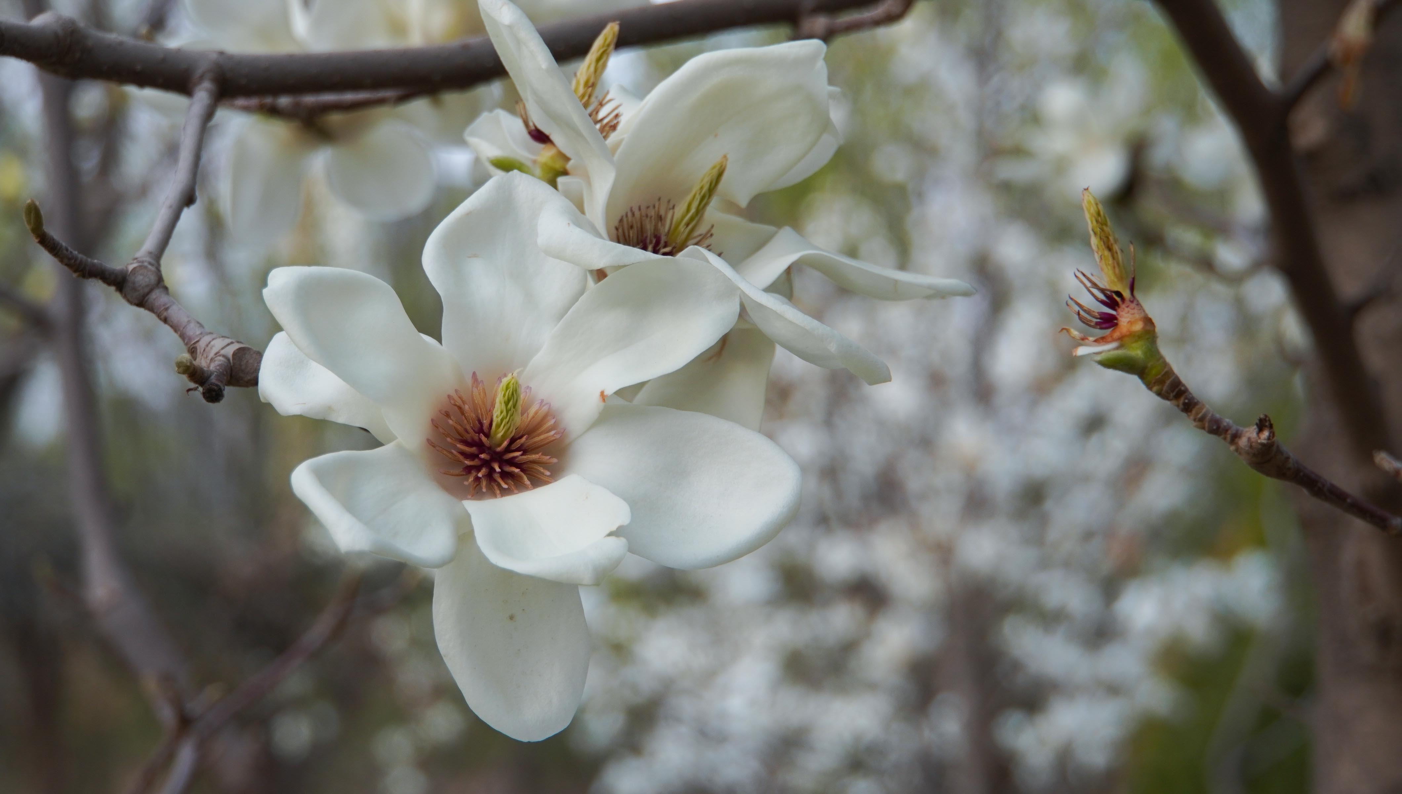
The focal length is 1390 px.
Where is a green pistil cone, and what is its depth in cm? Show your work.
Pixel: (697, 205)
Endpoints: (672, 248), (725, 154)
Span in the image = sqrt((725 - 672)^2 + (248 - 154)^2) = 108 px
True span ≈ 2.7 cm
Distance = focal length * true span / span in the image = 1390 * 2.7 / 108 = 34.8 cm
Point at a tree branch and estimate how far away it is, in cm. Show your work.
Pixel: (147, 277)
Endpoints: (201, 74), (206, 400)
Span in the image = sqrt((206 - 201)^2 + (400 - 74)^2) = 326 px
True span ≈ 7.3 cm
Distance = focal length * true span / span in the image = 1390 * 7.3 / 326 = 31.1 cm
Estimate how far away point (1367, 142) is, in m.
0.67
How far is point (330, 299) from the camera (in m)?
0.29
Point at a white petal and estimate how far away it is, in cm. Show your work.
Pixel: (688, 483)
Endpoints: (574, 444), (790, 519)
Span in the image = sqrt((790 - 574)^2 + (519 - 444)^2) = 229 px
True span ≈ 5.1 cm
Distance = focal length * true span / span in the image = 1390 * 5.1 / 229 = 31.0 cm
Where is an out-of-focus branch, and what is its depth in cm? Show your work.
Pixel: (84, 451)
Endpoints: (39, 80), (163, 720)
Span in the image = sqrt((163 - 39)^2 + (720 - 80)^2) = 652 px
True span ≈ 34.2 cm
Distance = focal length * true span / span in the image = 1390 * 34.2 / 652 = 72.9 cm
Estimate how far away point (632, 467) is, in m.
0.31
